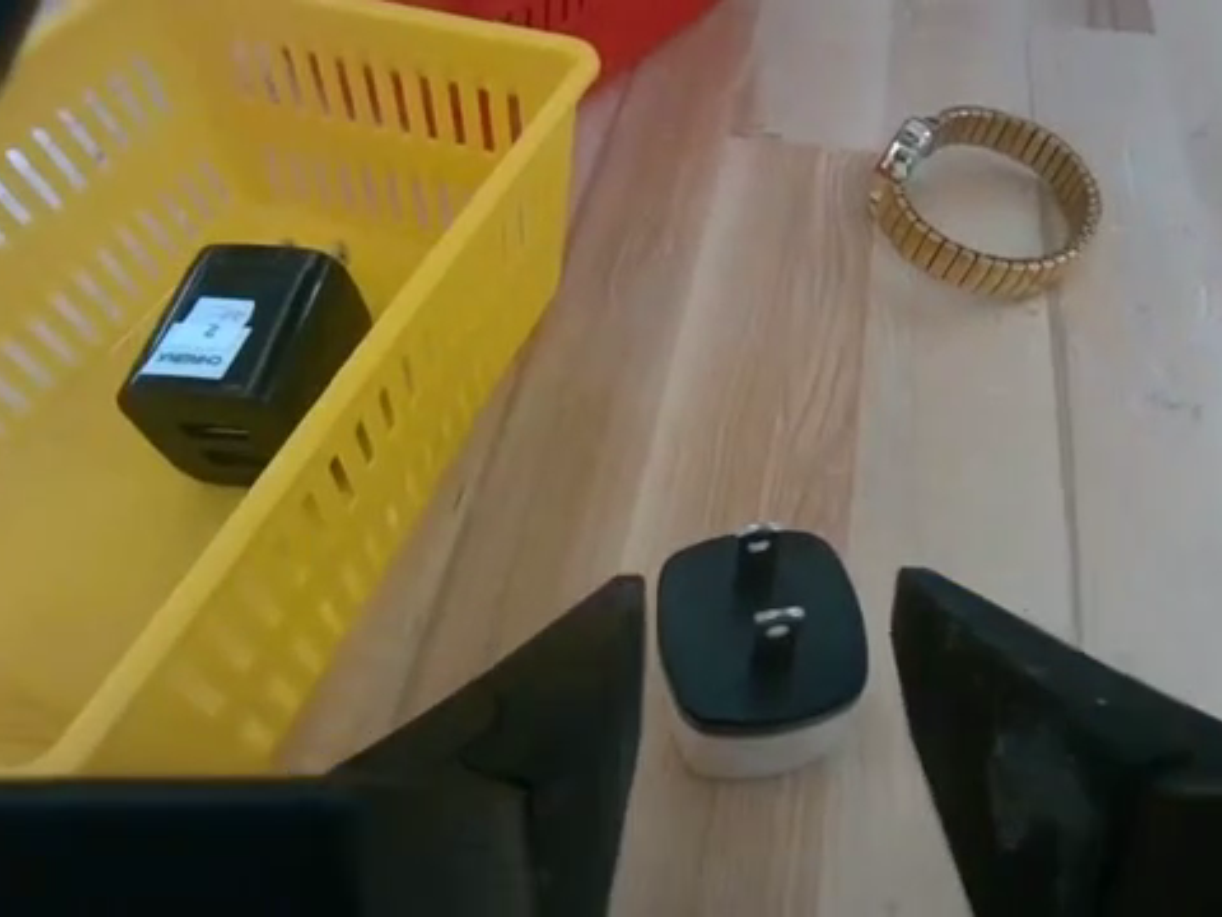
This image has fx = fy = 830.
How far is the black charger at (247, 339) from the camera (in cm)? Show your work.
Physical size ≈ 4.8 cm
Endpoints: (164, 451), (315, 249)
Size in the image = √((315 - 164)² + (451 - 249)²) = 252 px
Distance from the camera = focal length × physical size / size in the image = 830 × 4.8 / 252 = 15.8 cm
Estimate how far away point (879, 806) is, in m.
0.14
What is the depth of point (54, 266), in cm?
17.3
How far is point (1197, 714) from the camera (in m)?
0.07
